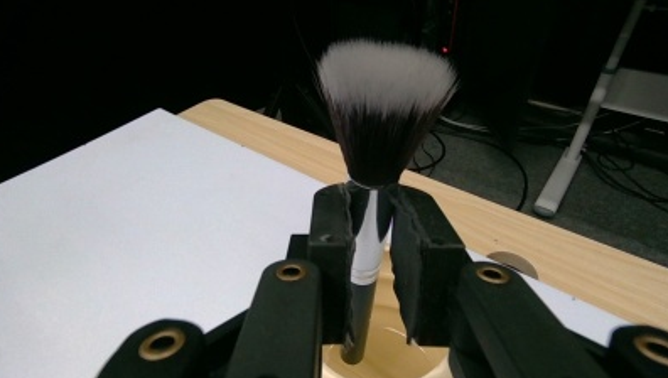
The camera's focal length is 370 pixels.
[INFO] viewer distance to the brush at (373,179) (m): 0.09
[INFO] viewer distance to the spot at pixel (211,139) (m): 0.50
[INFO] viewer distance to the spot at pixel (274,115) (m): 1.42
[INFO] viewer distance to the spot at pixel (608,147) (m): 1.46
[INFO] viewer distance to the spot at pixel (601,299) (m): 0.31
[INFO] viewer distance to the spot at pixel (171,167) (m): 0.46
